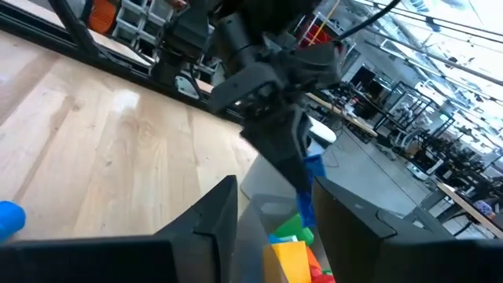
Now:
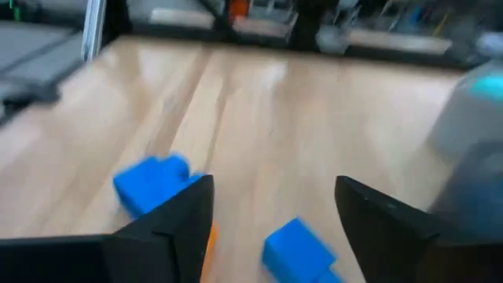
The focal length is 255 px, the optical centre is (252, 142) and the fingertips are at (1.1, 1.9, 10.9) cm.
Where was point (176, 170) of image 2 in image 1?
out of view
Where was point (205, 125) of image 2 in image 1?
[29, 142]
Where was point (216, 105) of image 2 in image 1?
[50, 121]
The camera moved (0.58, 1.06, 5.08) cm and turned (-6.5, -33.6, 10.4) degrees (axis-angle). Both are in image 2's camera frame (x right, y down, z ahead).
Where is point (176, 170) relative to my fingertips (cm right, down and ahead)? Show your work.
In image 1: out of view, so can't triangulate
Depth by eye ≈ 20.9 cm
Right of the camera = (x - centre x) × depth / focal length = (176 - 252) × 20.9 / 255 = -6.2 cm
Down from the camera = (y - centre y) × depth / focal length = (170 - 142) × 20.9 / 255 = 2.3 cm
Offset = (right, down, depth) - fingertips = (-6.2, 2.3, 20.9) - (1.1, 1.9, 10.9) = (-7.3, 0.4, 10.0) cm
Between the fingers? no
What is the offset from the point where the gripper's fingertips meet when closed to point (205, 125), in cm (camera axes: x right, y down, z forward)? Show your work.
In image 1: (29, 142)
Lens distortion: small, but the parallax is too slight for a reliable depth
Depth by eye ≈ 31.0 cm
Right of the camera = (x - centre x) × depth / focal length = (205 - 252) × 31.0 / 255 = -5.7 cm
Down from the camera = (y - centre y) × depth / focal length = (125 - 142) × 31.0 / 255 = -2.1 cm
Offset = (right, down, depth) - fingertips = (-5.7, -2.1, 31.0) - (1.1, 1.9, 10.9) = (-6.8, -4.0, 20.1) cm
Between the fingers? no
